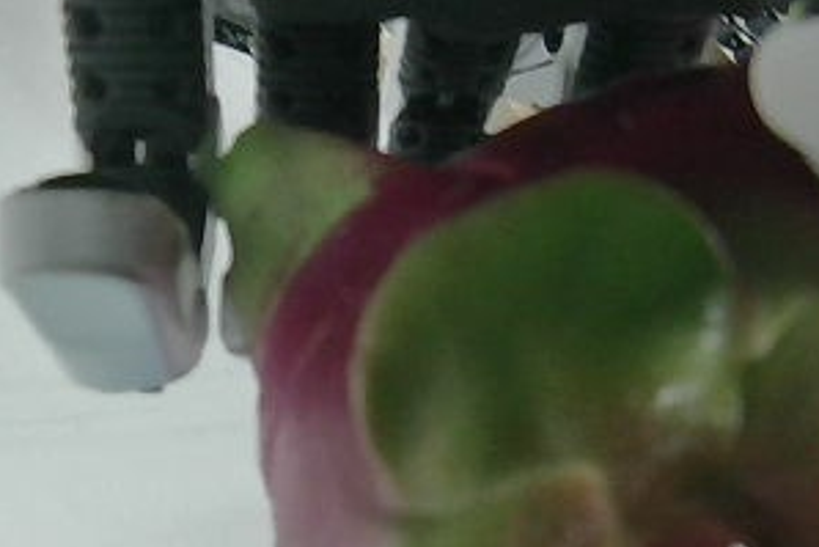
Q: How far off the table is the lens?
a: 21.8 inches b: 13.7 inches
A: b
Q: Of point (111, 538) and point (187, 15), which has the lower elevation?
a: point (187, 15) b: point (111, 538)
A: b
